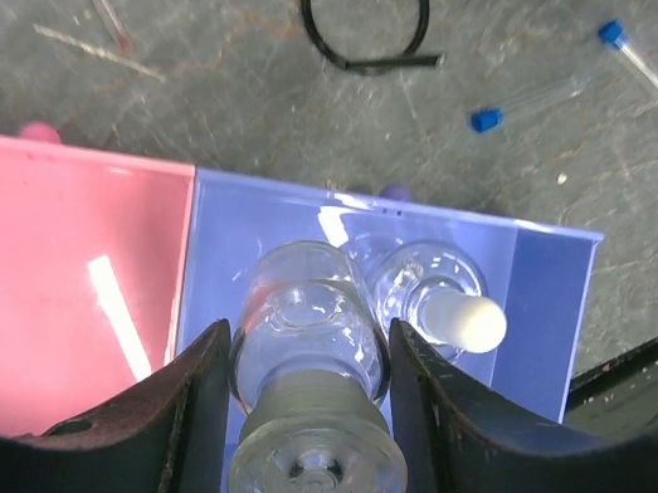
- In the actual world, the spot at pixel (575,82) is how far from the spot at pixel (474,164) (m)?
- That's roughly 0.096 meters.
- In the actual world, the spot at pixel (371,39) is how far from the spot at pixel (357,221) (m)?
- That's roughly 0.113 meters.
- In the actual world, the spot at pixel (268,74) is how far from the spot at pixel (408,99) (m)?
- That's roughly 0.091 meters.
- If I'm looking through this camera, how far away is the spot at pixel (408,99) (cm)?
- 32.2 centimeters, roughly.
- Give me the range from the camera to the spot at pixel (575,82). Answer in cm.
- It's 35.2 centimeters away.
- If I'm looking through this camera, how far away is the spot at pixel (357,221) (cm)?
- The depth is 31.5 centimeters.
